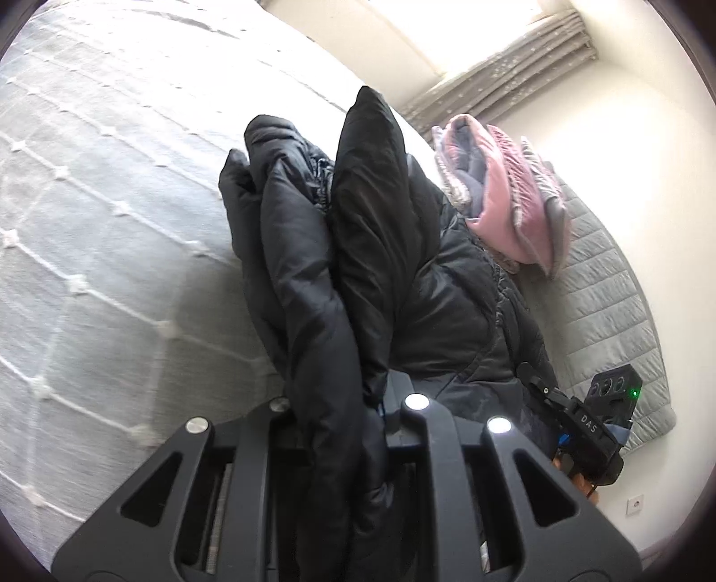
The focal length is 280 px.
Input: The spot at pixel (526, 249) is further than the spot at pixel (296, 351) by how much, in centimeters? Round it.
Output: 97 cm
Input: What's nearer the camera in this picture, the spot at pixel (543, 255) or the spot at pixel (139, 357)?
Output: the spot at pixel (139, 357)
Input: delta depth the spot at pixel (551, 156) vs the spot at pixel (326, 295), in centimeters? Round it.
Output: 157 cm
Input: Need depth of the spot at pixel (415, 459) from the camera. Answer in centimeters. Round it.
Output: 7 cm
